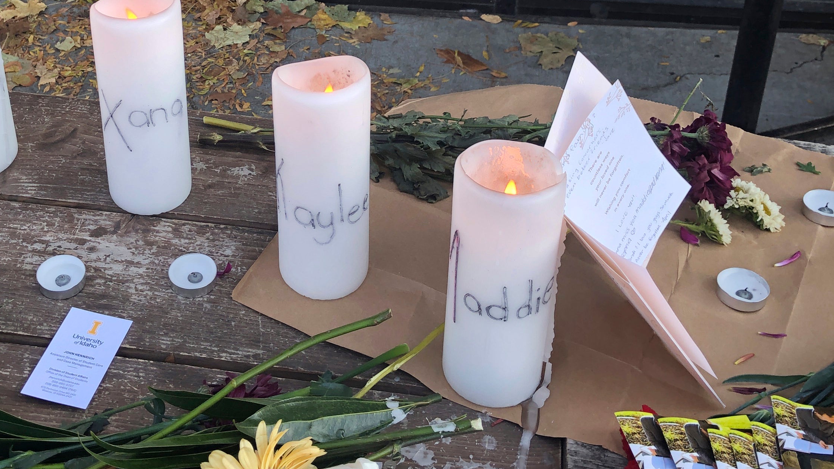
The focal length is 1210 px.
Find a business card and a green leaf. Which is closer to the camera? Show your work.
Business card: at (77, 358), depth ≈ 89.3 cm
Green leaf: at (321, 417), depth ≈ 74.7 cm
Comparison: 74.7 < 89.3
Closer: green leaf
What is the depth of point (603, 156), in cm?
86.9
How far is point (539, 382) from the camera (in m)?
0.856
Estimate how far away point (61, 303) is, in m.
0.945
